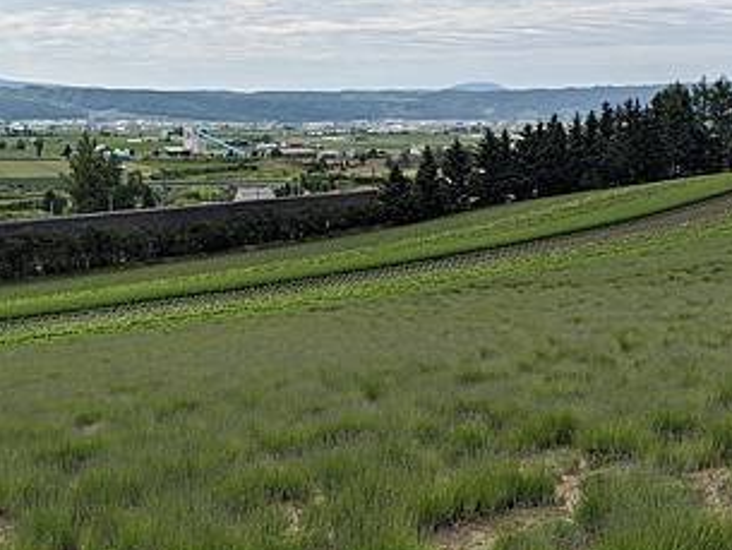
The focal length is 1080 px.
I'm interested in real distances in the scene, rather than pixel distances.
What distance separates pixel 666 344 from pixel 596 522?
9124mm

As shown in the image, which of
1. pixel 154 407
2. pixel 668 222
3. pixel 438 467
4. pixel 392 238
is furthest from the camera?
pixel 392 238

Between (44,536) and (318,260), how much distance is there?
169ft

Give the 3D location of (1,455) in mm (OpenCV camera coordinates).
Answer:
(-3403, 1687, 9852)

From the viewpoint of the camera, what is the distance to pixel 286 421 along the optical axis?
34.8 ft

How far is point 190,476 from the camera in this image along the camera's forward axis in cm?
829

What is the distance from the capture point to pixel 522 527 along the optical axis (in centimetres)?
671

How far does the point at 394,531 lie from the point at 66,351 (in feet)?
67.6

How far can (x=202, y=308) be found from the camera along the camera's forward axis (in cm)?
4039

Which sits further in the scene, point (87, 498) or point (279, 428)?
point (279, 428)

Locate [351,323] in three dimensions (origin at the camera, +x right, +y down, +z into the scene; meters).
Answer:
(-0.37, 1.18, 26.77)

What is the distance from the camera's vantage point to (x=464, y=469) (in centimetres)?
778

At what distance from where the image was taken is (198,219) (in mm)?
78475

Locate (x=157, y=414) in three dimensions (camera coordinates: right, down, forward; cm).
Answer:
(-234, 156, 1199)

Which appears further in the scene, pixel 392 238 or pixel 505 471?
pixel 392 238

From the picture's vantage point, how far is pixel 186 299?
4578 cm

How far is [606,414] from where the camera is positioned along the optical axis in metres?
9.67

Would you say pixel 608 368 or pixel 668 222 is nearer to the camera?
pixel 608 368

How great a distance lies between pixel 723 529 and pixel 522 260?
143ft

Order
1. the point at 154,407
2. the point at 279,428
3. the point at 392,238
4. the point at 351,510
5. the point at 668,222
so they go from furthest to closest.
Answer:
the point at 392,238, the point at 668,222, the point at 154,407, the point at 279,428, the point at 351,510

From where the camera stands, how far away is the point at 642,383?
11486 mm

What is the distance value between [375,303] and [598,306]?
9.93 meters

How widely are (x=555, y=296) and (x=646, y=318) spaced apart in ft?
29.2
